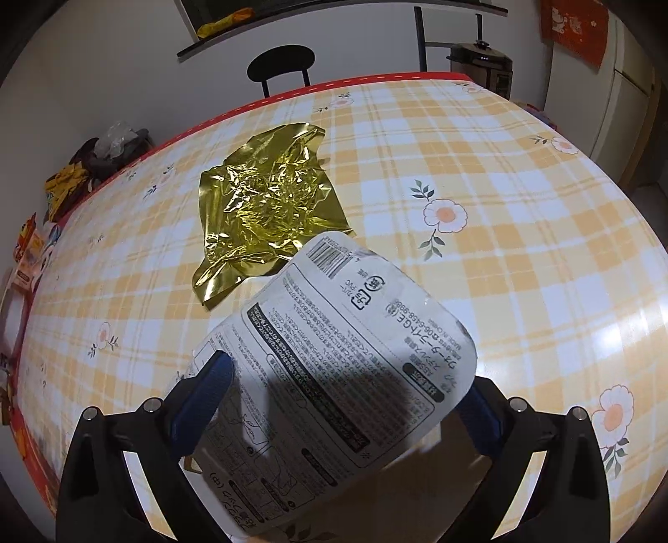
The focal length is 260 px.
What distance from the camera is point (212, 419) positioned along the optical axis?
0.11 meters

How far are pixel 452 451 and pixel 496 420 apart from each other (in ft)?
0.16

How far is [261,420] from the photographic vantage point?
0.10 meters

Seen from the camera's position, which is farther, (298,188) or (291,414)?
(298,188)

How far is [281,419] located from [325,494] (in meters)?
0.04

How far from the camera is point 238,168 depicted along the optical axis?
0.634 feet

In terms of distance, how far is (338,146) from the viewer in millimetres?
220

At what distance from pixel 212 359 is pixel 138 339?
0.409ft

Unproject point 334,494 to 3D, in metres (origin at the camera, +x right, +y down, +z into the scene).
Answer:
(0.001, 0.090, 0.079)

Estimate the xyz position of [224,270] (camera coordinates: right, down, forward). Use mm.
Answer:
(-72, -5, 160)

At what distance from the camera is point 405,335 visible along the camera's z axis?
87 mm

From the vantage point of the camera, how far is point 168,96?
2.595ft

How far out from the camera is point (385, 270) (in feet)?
0.32

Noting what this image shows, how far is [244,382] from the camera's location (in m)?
0.11

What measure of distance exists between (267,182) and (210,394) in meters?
0.15

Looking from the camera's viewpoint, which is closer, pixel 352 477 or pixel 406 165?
pixel 352 477

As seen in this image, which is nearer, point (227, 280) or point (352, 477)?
point (352, 477)

